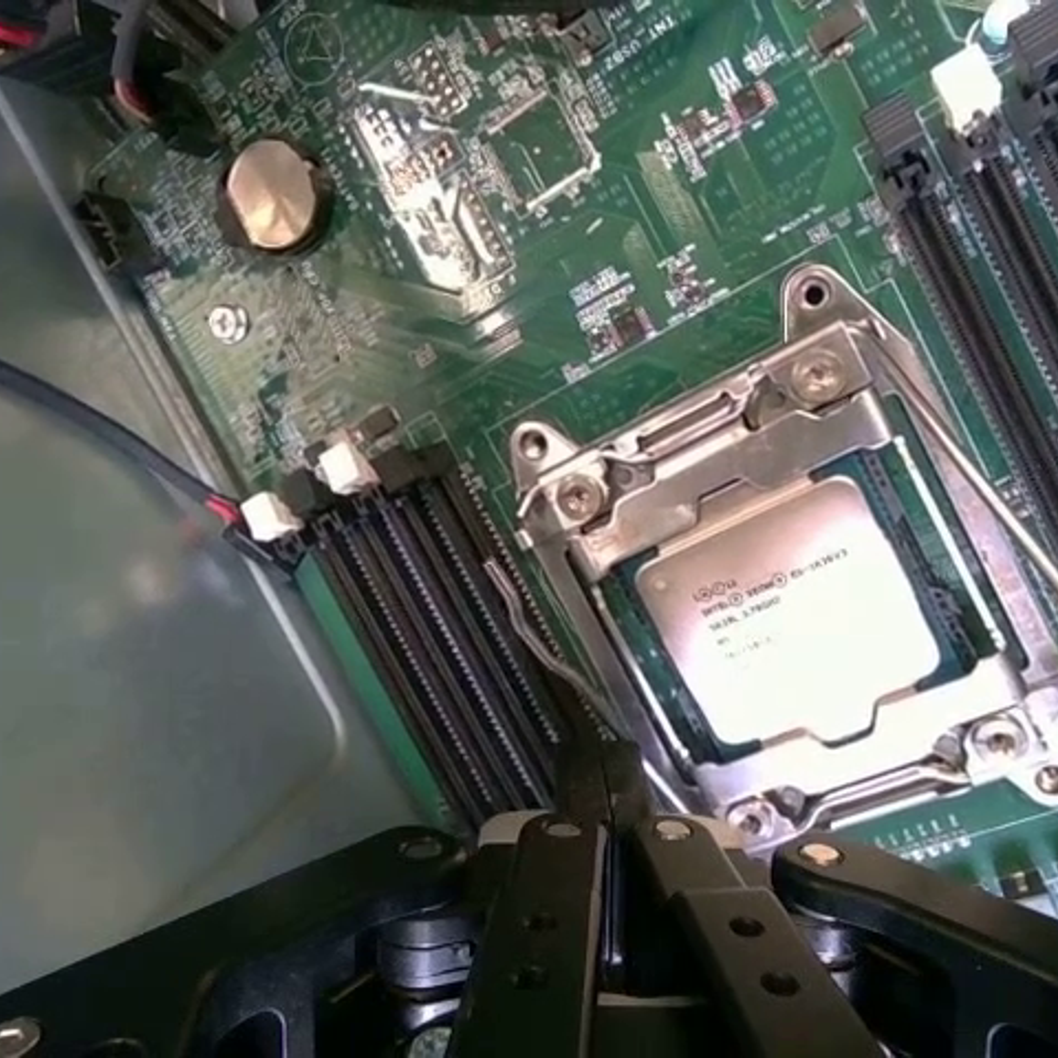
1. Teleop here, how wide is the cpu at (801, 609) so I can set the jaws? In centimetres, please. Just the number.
4.3
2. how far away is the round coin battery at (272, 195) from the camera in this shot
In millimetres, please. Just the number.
168
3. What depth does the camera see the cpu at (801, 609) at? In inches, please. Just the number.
6.0
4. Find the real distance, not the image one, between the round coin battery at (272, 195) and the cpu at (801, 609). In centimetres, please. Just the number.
12.7
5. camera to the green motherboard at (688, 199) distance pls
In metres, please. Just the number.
0.150
